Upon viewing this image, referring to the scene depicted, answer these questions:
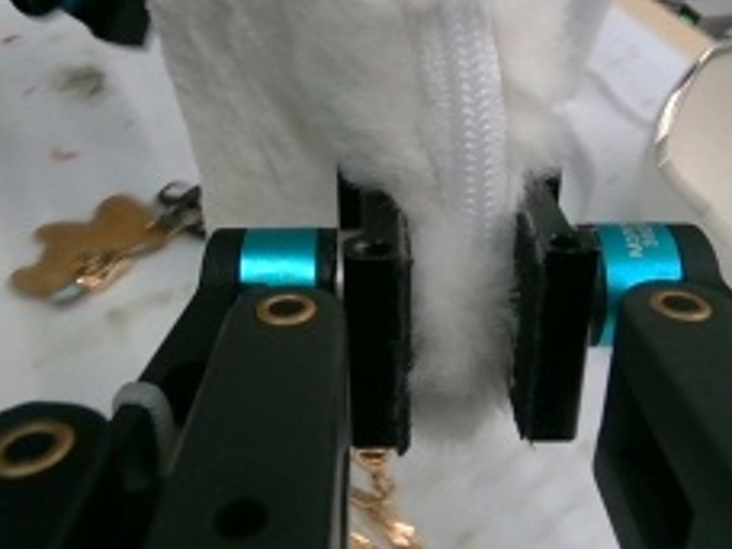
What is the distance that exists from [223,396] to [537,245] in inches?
1.77

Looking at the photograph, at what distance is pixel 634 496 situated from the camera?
0.076 m

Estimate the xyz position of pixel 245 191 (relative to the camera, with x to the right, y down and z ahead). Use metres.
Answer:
(-0.025, -0.017, 0.145)

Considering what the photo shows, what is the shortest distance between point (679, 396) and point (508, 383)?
4.3cm

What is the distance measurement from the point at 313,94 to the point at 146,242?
179mm

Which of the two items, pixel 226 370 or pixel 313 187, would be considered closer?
pixel 226 370

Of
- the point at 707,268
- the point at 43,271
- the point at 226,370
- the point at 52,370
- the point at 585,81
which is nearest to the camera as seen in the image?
the point at 226,370

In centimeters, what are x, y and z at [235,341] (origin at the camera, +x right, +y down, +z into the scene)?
(-1.3, 0.7, 7.0)

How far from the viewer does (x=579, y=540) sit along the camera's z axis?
0.701 ft

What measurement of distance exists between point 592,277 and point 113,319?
19.9 centimetres

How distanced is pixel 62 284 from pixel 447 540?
0.159m

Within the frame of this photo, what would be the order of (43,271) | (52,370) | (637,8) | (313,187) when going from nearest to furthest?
1. (313,187)
2. (52,370)
3. (43,271)
4. (637,8)

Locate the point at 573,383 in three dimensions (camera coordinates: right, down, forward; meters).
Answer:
(0.028, 0.014, 0.093)

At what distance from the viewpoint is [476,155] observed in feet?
0.314

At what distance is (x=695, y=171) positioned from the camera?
0.786ft

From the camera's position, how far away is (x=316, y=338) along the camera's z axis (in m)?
0.070

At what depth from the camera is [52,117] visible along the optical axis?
1.040 feet

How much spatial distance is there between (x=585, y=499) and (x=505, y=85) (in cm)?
16.7

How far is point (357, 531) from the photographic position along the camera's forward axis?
0.680ft

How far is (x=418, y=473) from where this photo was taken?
0.729 feet

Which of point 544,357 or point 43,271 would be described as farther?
point 43,271

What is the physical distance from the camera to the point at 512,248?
10.0cm

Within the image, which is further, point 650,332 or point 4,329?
point 4,329
